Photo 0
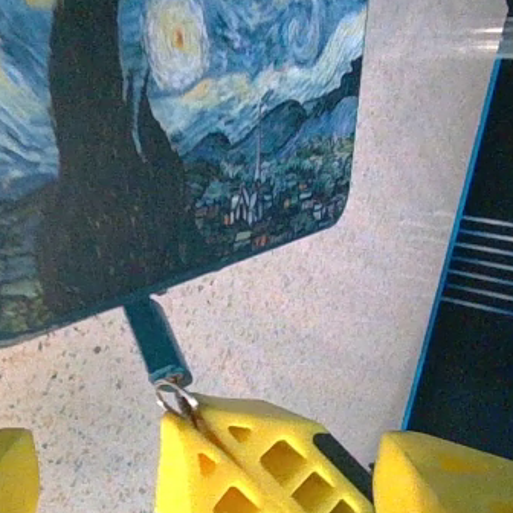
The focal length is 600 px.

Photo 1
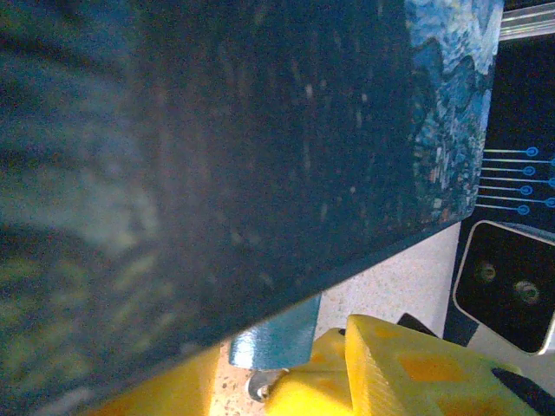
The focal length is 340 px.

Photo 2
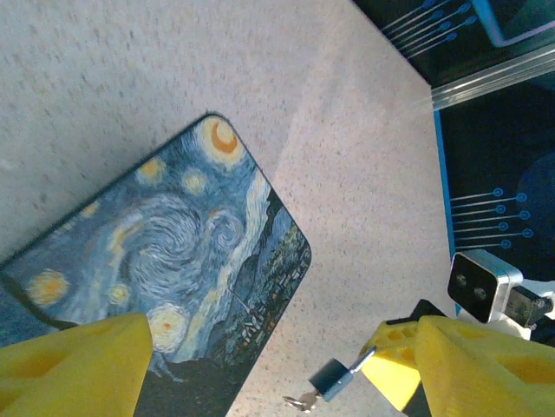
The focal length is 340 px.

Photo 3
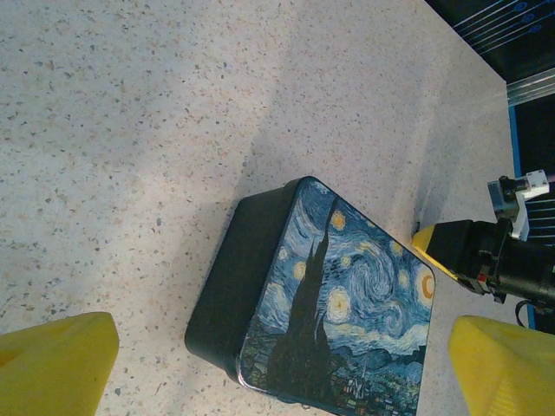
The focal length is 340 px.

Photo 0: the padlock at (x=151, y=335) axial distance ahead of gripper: 6.9 cm
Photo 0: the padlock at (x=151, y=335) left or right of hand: left
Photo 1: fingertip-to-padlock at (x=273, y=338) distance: 0.6 cm
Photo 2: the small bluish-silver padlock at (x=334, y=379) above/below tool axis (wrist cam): down: 12.9 cm
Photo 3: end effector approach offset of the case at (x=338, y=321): 9.3 cm
